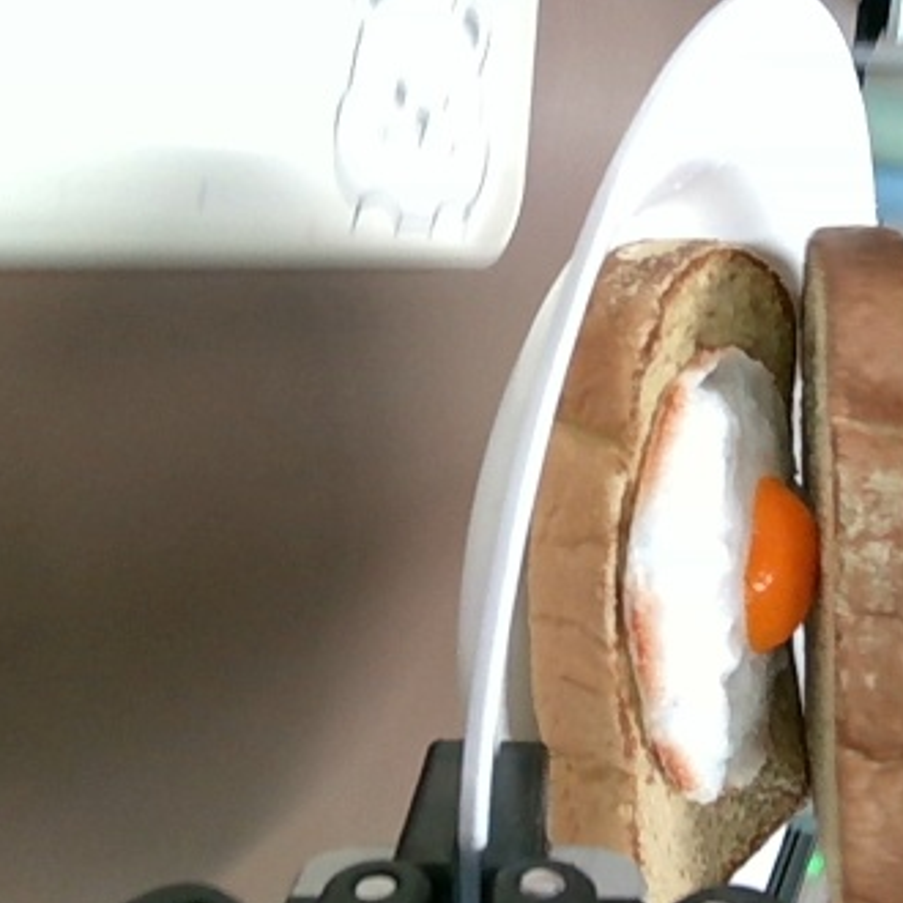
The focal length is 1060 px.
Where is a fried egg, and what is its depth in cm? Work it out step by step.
Location: (775, 559)
Endpoints: (718, 351), (718, 794)
Apparent size = 794 − 351 = 443 px
Actual size ≈ 8.8 cm
Distance = focal length × actual size ÷ apparent size = 1060 × 8.8 ÷ 443 = 21.1 cm
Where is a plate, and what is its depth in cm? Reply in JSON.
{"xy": [685, 201], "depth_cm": 22.3}
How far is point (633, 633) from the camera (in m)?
0.18
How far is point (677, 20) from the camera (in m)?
0.69
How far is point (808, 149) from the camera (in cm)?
24.3
